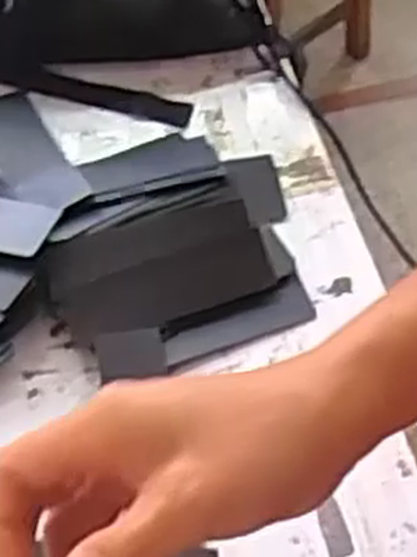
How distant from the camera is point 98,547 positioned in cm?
33.5

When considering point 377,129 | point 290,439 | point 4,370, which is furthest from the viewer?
point 377,129

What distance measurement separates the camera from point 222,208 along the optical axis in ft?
2.484

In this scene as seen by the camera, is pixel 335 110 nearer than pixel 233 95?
No

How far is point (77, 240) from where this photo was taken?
736 mm

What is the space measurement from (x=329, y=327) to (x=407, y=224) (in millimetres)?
1011

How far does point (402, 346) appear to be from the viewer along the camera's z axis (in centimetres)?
36.9

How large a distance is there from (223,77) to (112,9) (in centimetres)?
11.0

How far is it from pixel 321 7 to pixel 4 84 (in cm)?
115.4

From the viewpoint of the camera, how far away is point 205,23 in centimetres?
84.5

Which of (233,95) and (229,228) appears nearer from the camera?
(229,228)

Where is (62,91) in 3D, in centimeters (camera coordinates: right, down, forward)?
(-12.5, -16.0, 85.8)

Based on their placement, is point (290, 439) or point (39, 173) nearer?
point (290, 439)

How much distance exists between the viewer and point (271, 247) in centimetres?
74.8

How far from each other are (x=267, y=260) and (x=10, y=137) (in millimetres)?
229

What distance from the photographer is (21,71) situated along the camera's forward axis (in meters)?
0.853

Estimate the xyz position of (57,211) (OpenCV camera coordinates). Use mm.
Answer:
(-110, -49, 742)

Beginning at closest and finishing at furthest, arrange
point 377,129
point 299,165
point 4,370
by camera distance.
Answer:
point 4,370, point 299,165, point 377,129

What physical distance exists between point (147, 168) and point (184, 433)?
46.5cm

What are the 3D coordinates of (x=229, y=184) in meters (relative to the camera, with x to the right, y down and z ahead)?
(0.016, -0.073, 0.778)

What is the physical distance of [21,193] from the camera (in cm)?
76.5

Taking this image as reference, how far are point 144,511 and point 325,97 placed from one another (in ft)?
5.142

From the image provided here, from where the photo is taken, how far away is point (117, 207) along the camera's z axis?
756 mm
